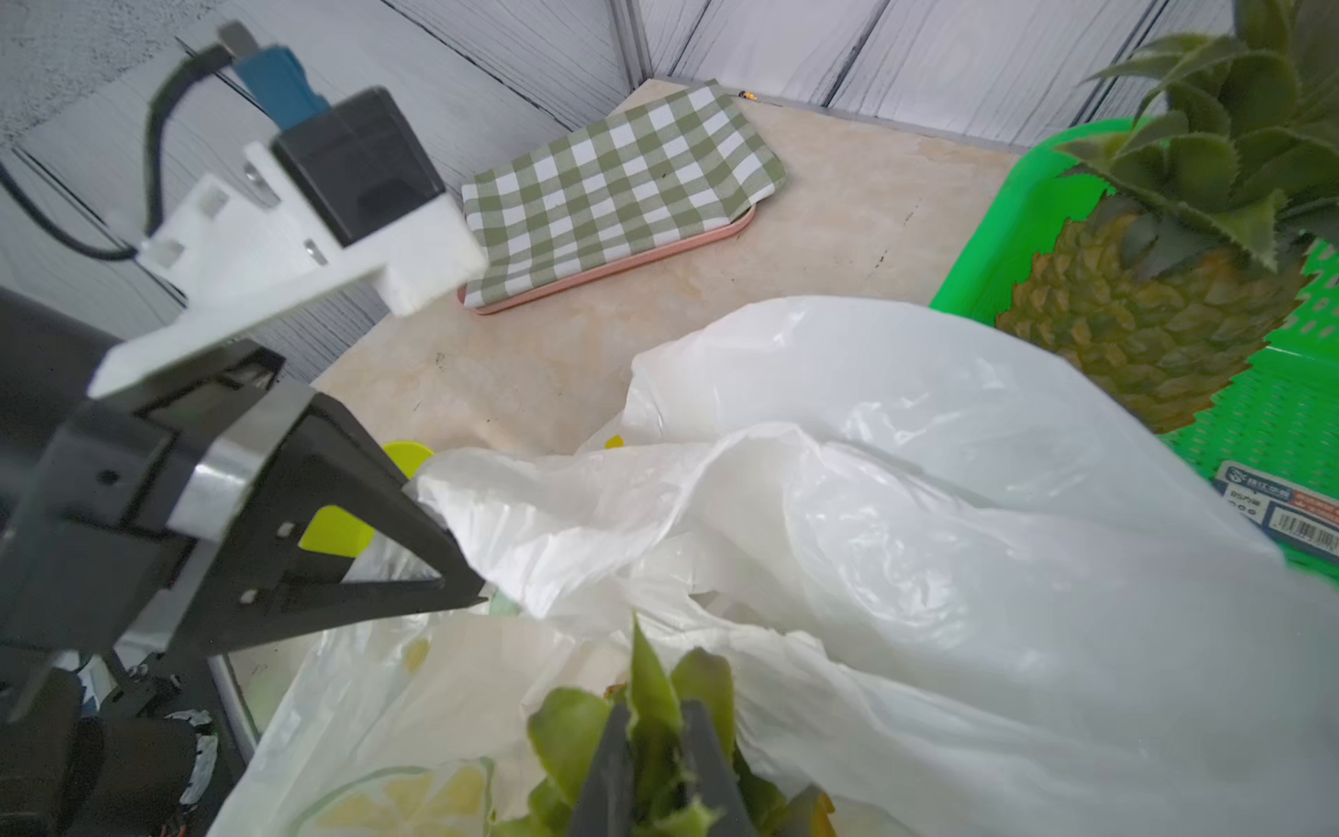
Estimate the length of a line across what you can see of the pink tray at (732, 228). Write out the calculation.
True size ~ 26.6 cm
Edges: (485, 315), (754, 215)
Size in pixels = sqrt((754 - 485)**2 + (315 - 215)**2) = 287 px
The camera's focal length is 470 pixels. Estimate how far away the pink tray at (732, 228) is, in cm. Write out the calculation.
Distance from the camera = focal length * true size / size in pixels = 470 * 26.6 / 287 = 43.6 cm
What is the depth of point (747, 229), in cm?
42.5
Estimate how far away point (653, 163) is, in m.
0.490
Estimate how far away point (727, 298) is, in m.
0.393
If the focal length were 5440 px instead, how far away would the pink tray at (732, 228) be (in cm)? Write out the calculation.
Distance from the camera = focal length * true size / size in pixels = 5440 * 26.6 / 287 = 504.2 cm
